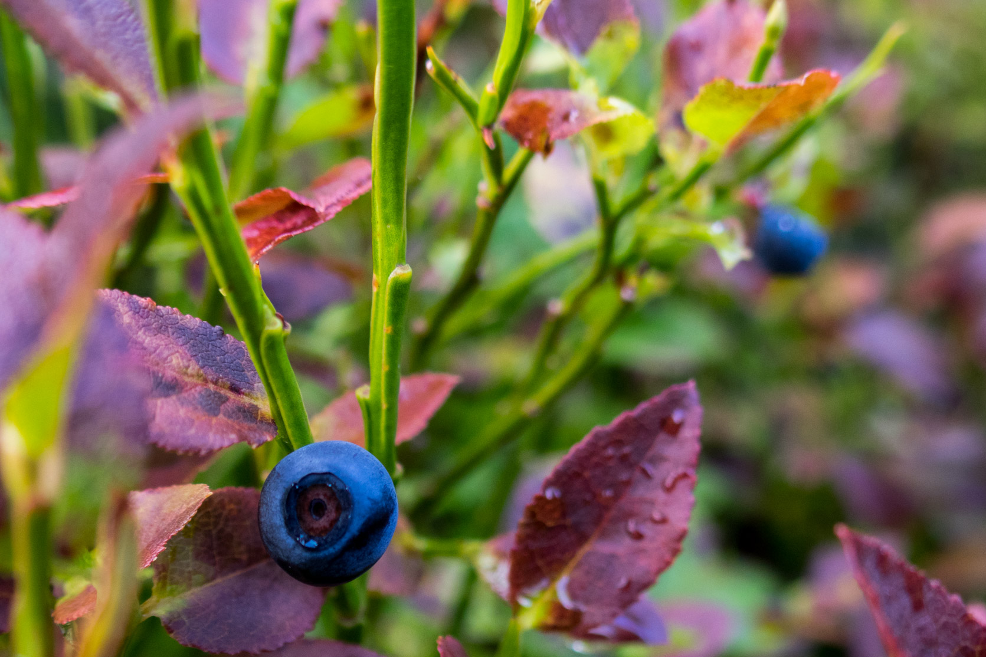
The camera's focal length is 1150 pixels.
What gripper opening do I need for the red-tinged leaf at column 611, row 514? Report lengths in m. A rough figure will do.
0.01 meters.
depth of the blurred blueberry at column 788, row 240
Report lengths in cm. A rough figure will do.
10 centimeters.
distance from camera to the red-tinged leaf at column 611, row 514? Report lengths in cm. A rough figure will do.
7 centimeters.
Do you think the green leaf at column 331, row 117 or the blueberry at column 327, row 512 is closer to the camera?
The blueberry.
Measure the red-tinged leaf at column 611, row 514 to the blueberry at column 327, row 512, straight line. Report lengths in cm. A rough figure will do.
2 centimeters.
